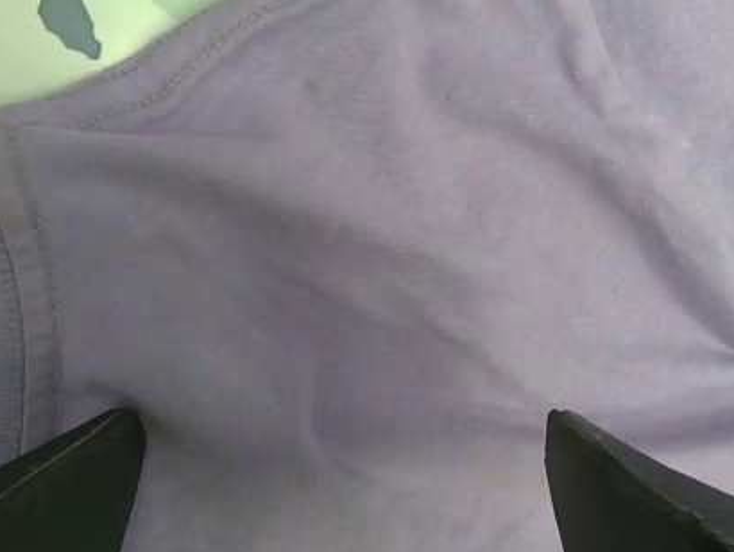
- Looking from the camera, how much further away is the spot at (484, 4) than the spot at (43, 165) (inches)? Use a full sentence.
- The depth of the spot at (484, 4) exceeds that of the spot at (43, 165) by 1.0 inches.
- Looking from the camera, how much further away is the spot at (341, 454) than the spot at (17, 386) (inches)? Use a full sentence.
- The depth of the spot at (341, 454) exceeds that of the spot at (17, 386) by 1.1 inches.
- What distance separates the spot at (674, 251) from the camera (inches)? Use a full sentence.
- Along the camera's viewing axis, the spot at (674, 251) is 7.1 inches out.
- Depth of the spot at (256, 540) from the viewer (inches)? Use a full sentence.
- The spot at (256, 540) sits 6.3 inches from the camera.
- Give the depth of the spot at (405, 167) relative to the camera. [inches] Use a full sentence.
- From where the picture was taken, the spot at (405, 167) is about 6.2 inches away.
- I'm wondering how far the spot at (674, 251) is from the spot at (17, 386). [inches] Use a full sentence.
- Measured in 3D, the distance from the spot at (17, 386) to the spot at (674, 251) is 6.2 inches.
